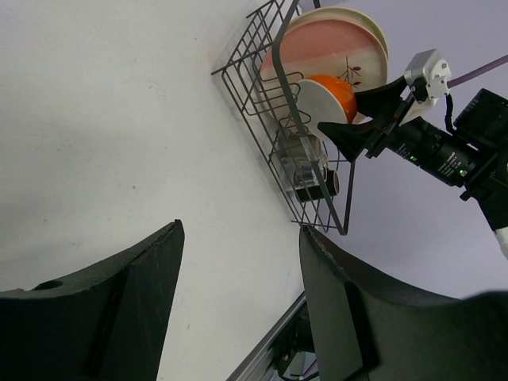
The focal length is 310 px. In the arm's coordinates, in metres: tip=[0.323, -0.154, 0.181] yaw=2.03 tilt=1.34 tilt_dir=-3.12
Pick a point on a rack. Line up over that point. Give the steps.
Rack: pixel (265, 105)
Spot straight below the gripper: (44, 235)
Offset right in the image ~ 0.337 m
Offset up in the image ~ 0.254 m
Image right, in the arm's axes = (cos(yaw), sin(yaw)) = (cos(2.03), sin(2.03)) = (-0.443, 0.896)
Image up, in the arm's axes = (-sin(yaw), cos(yaw)) = (-0.896, -0.443)
Move = offset right * image right + offset up * image up = 0.337 * (-0.443, 0.896) + 0.254 * (-0.896, -0.443) = (-0.377, 0.189) m
New position = tip + move = (0.323, -0.154) + (-0.377, 0.189) = (-0.054, 0.035) m
Distance to move = sqrt((-0.377)**2 + 0.189**2) = 0.422 m
Lined up before moving (within 0.02 m)? 0.422 >= 0.02, so no
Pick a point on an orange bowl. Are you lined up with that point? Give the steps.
Orange bowl: pixel (339, 87)
Spot straight below the gripper: (44, 235)
Offset right in the image ~ 0.281 m
Offset up in the image ~ 0.221 m
Image right, in the arm's axes = (cos(yaw), sin(yaw)) = (cos(2.03), sin(2.03)) = (-0.443, 0.896)
Image up, in the arm's axes = (-sin(yaw), cos(yaw)) = (-0.896, -0.443)
Move = offset right * image right + offset up * image up = 0.281 * (-0.443, 0.896) + 0.221 * (-0.896, -0.443) = (-0.322, 0.154) m
New position = tip + move = (0.323, -0.154) + (-0.322, 0.154) = (0.001, 0.000) m
Distance to move = sqrt((-0.322)**2 + 0.154**2) = 0.357 m
Lined up (within 0.02 m)? 0.357 >= 0.02, so no
